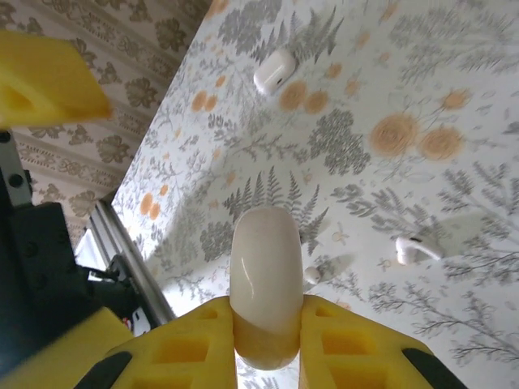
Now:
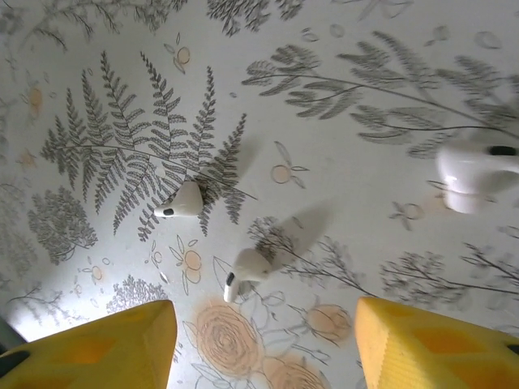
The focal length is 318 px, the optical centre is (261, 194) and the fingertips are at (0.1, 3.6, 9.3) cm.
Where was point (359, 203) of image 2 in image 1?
[366, 256]
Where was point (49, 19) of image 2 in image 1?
[252, 146]
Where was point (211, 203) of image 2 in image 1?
[301, 244]
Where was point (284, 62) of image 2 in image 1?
[349, 190]
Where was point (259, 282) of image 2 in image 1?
[314, 285]
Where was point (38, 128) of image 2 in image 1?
[226, 191]
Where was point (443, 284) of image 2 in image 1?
[393, 299]
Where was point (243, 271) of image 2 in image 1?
[307, 276]
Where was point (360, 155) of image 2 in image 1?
[371, 235]
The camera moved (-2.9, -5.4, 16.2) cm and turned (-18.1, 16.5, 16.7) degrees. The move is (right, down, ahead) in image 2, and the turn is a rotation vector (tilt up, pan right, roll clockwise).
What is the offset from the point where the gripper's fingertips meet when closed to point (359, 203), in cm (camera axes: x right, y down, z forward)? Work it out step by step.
In image 1: (366, 256)
Lens distortion: small
With the camera's turn undone = (366, 256) rotated by (18.1, -16.5, -16.7) degrees = (270, 137)
Parallax in x = 270 - 359 = -89 px
Pixels from centre = 270 - 261 = 9 px
Depth = (focal length · move right - pixels from centre · move ahead) / parallax = (318 · (-2.9) - 9 · 16.2) / (-89) = (-922.2 - 145.8) / (-89) = -1068 / (-89) = 12.0 cm
Right of the camera = (x - centre x) · depth / focal length = (359 - 261) · 12.0 / 318 = 3.7 cm
Down from the camera = (y - centre y) · depth / focal length = (203 - 194) · 12.0 / 318 = 0.3 cm
Offset = (right, down, depth) - fingertips = (3.7, 0.3, 12.0) - (0.1, 3.6, 9.3) = (3.6, -3.3, 2.7) cm
Between the fingers? no
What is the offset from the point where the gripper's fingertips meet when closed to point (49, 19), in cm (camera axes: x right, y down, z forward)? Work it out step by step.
In image 1: (252, 146)
Lens distortion: small
With the camera's turn undone = (252, 146) rotated by (18.1, -16.5, -16.7) degrees = (119, 49)
Parallax in x = 119 - 49 = 70 px
Pixels from centre = 119 - 261 = -142 px
Depth = (focal length · move right - pixels from centre · move ahead) / parallax = (318 · (-2.9) - (-142) · 16.2) / 70 = (-922.2 - (-2300.4)) / 70 = 1378.2 / 70 = 19.7 cm
Right of the camera ≈ -13.4 cm
Down from the camera ≈ -11.0 cm
Offset = (right, down, depth) - fingertips = (-13.4, -11.0, 19.7) - (0.1, 3.6, 9.3) = (-13.5, -14.6, 10.4) cm
Between the fingers? no
